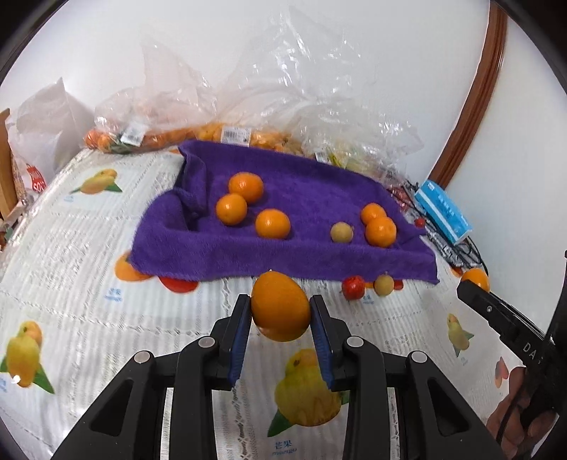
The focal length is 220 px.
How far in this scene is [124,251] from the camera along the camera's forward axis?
0.17m

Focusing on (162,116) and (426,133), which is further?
(426,133)

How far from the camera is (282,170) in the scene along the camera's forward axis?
33.4 cm

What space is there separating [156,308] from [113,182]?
201 millimetres

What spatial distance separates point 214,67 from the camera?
0.33m

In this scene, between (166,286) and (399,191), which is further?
(399,191)

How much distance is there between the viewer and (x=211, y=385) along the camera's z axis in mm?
66

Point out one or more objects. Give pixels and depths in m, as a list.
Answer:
- purple towel (312, 180): 0.353 m
- small red fruit (353, 287): 0.197 m
- small tan fruit (383, 285): 0.215 m
- small yellowish fruit (342, 233): 0.241 m

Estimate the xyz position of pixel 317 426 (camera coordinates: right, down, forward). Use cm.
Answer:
(2.6, 12.5, 11.1)

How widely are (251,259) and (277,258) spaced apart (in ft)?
0.07

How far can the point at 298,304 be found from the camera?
0.353ft

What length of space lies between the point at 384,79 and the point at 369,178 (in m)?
0.31

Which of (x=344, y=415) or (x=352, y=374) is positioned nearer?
(x=352, y=374)

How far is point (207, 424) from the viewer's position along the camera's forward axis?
4.4 cm

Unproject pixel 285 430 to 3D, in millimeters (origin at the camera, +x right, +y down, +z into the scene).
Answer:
(3, 122, 106)

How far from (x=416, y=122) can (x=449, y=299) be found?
1.671 ft

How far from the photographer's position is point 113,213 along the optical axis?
0.623 ft

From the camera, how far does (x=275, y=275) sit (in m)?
0.12
